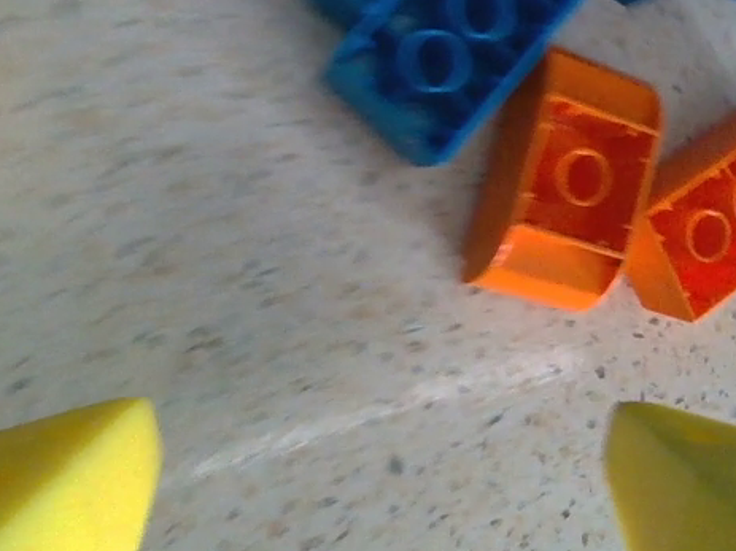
Query: Any idea how wide the orange brick @ (x=579, y=134) is? Report lengths in metres.
Result: approximately 0.037 metres
Query: What depth would a depth sensor at the camera report for the blue lego @ (x=464, y=16)? Report lengths in metres.
Result: approximately 0.134 metres
Query: How long is the orange brick @ (x=579, y=134) in reality? Report lengths in metres.
Result: approximately 0.058 metres
